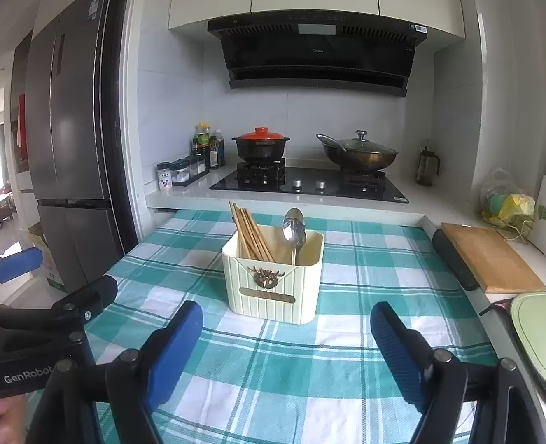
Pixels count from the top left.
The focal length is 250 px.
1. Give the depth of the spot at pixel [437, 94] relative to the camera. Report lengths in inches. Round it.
38 in
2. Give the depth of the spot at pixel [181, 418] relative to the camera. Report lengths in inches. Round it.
10 in
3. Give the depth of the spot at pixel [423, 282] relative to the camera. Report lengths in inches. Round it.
20 in
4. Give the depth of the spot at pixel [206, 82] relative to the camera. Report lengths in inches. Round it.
49 in
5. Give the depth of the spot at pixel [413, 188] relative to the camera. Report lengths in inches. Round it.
41 in
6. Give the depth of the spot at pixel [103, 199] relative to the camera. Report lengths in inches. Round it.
36 in
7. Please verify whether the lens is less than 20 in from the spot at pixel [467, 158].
no
